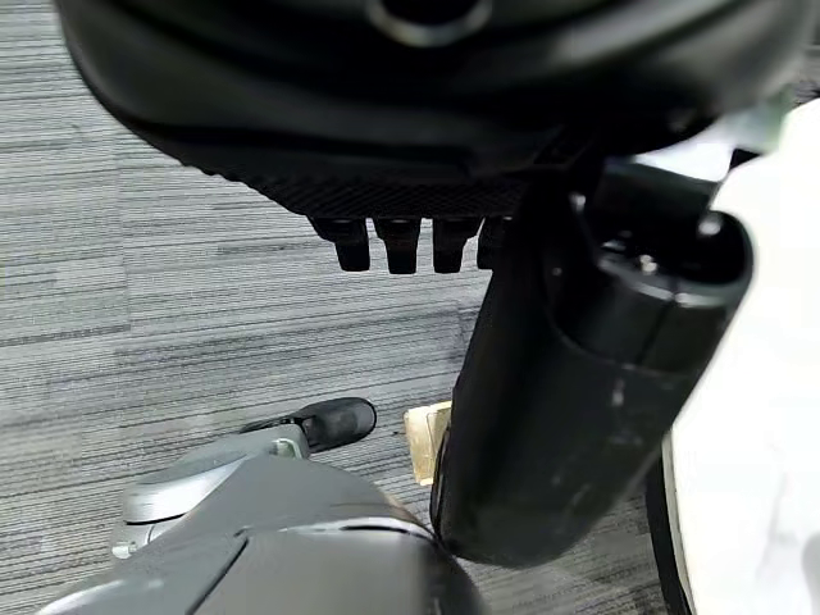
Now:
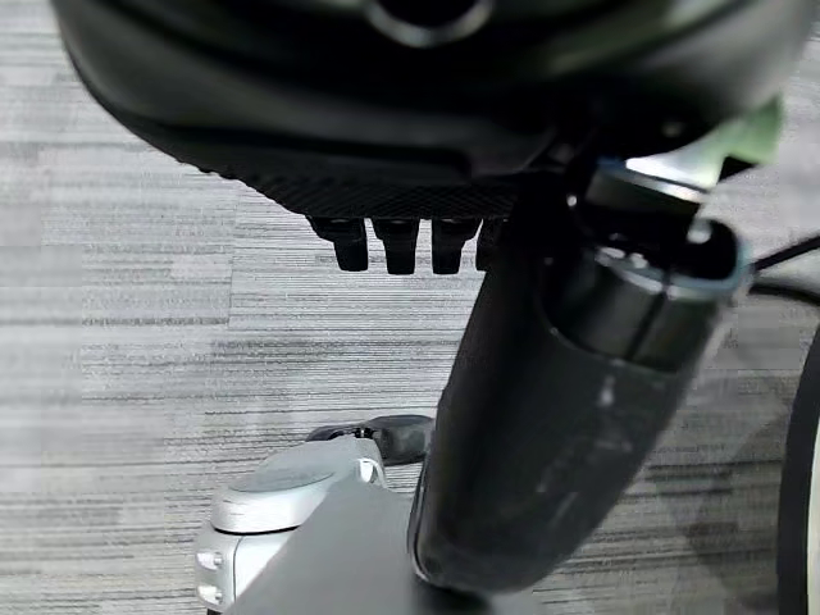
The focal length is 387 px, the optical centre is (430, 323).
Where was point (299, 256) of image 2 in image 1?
[199, 251]
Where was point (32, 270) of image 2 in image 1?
out of view
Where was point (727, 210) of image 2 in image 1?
hidden
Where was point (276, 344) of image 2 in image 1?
[188, 345]
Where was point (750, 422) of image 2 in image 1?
hidden
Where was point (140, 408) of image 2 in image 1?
[44, 431]
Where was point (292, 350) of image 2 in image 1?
[207, 350]
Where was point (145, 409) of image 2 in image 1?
[50, 432]
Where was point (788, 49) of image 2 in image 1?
on the gripper
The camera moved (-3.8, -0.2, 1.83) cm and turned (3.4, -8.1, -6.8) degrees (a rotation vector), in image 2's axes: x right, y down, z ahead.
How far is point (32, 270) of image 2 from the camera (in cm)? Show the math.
In image 1: out of view, so can't triangulate
Depth ~ 57.3 cm
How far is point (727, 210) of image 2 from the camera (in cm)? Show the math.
In image 1: hidden, so can't triangulate
Depth ~ 69.6 cm
